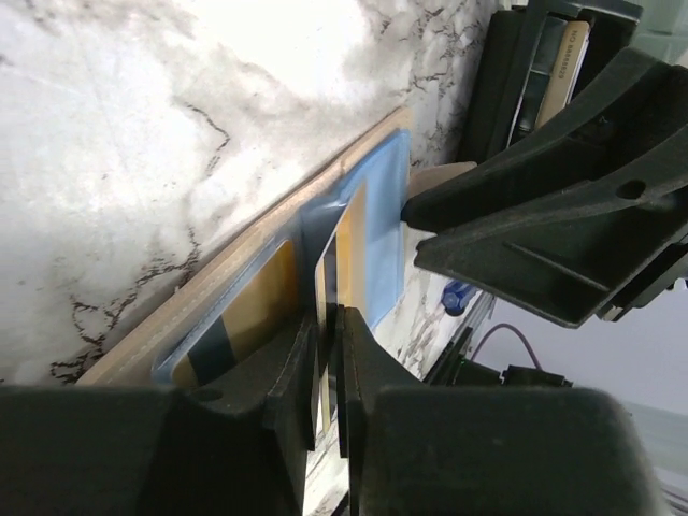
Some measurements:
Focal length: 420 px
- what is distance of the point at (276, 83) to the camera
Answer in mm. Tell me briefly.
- It's roughly 107 millimeters from the lens.
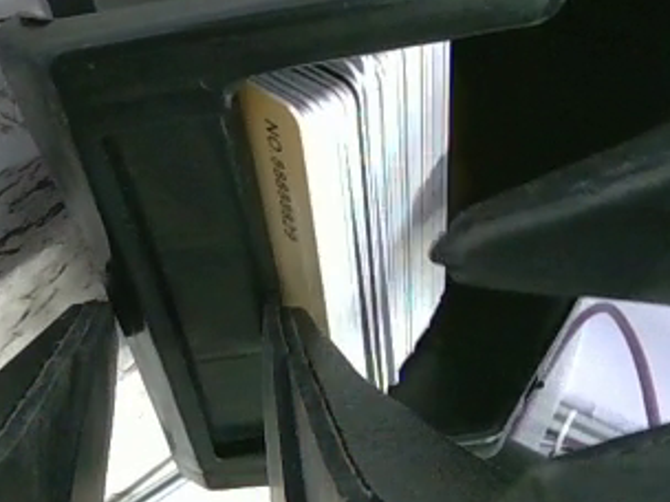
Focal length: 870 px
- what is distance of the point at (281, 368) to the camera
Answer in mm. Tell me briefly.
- It's roughly 128 millimeters from the lens.
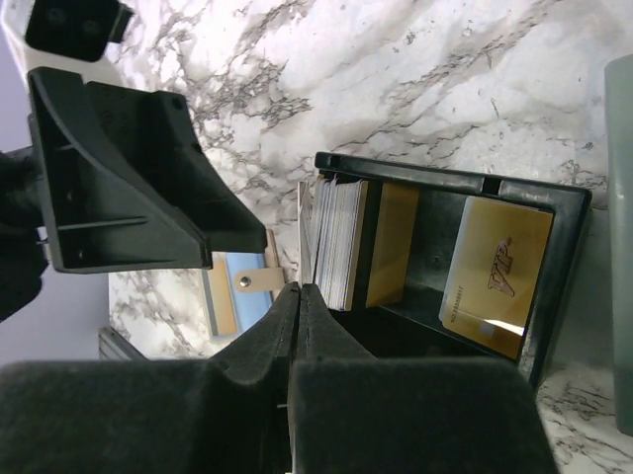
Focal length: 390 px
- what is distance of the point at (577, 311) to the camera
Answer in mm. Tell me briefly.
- It's roughly 209 millimeters from the lens.
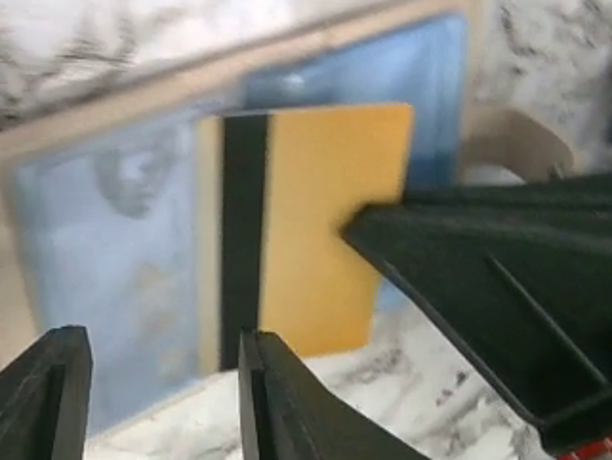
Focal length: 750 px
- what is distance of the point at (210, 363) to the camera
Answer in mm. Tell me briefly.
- It's roughly 220 millimeters from the lens.
